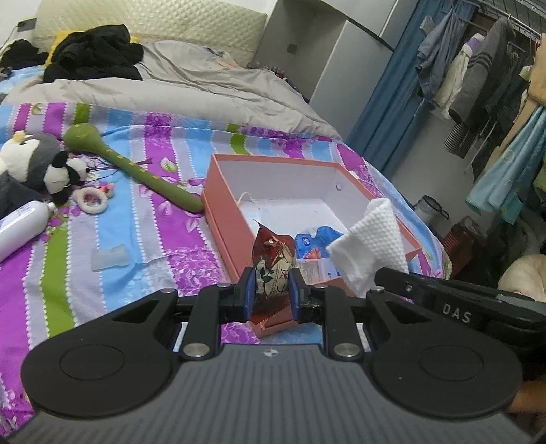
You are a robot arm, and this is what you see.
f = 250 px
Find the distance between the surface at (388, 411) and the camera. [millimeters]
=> 37
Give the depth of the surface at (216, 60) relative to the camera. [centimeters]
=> 112.2
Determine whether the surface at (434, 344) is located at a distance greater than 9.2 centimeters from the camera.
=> No.
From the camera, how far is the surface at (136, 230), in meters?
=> 0.414
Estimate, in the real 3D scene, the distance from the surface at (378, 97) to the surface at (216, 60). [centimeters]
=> 186.6
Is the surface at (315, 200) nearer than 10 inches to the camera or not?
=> No.
